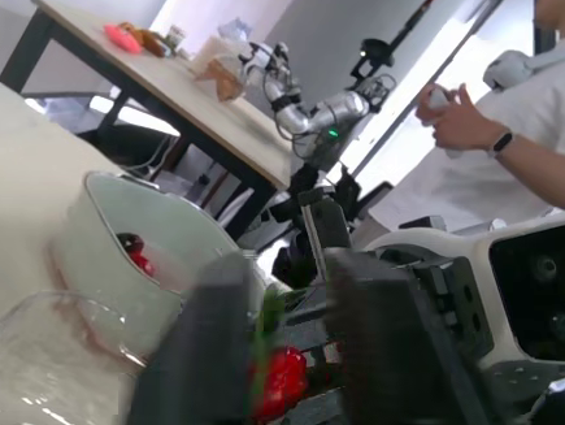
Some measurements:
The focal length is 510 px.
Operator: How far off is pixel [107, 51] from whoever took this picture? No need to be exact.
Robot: 1197 millimeters
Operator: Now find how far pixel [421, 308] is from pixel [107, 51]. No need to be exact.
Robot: 1268 millimeters
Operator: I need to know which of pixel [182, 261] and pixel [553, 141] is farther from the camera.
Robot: Pixel [553, 141]
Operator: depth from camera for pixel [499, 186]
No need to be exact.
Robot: 1041 millimeters
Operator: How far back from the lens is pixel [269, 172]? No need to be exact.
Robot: 1254 millimeters
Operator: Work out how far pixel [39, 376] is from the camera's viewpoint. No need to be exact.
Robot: 286 millimeters
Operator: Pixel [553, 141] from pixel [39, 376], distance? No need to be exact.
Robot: 1023 millimeters
